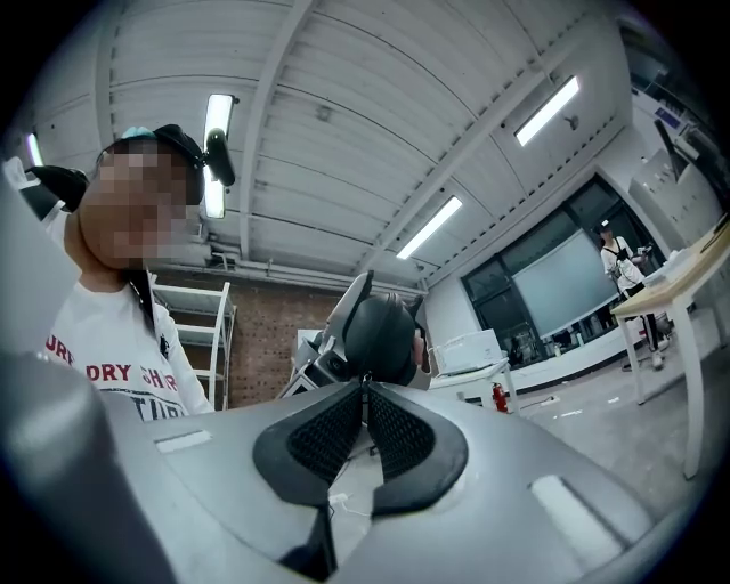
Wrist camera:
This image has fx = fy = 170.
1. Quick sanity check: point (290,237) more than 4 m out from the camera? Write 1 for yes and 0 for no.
0
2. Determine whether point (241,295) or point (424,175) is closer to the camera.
point (424,175)
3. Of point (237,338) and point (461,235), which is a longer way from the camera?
point (461,235)
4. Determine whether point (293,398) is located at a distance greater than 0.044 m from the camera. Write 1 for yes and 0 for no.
1
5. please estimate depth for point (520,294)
2.46 m
